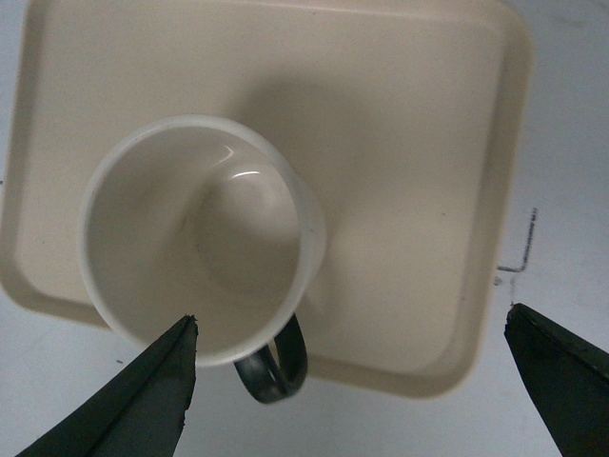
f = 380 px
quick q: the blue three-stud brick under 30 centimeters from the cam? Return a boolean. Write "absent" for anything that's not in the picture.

absent

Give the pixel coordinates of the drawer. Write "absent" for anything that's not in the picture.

absent

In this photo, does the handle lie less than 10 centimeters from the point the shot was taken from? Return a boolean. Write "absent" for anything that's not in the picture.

False

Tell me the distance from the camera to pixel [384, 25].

21.2 centimeters.

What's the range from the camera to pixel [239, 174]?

Roughly 22.8 centimeters from the viewpoint.

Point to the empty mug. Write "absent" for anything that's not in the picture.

[205, 239]

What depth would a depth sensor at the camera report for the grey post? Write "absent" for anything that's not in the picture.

absent

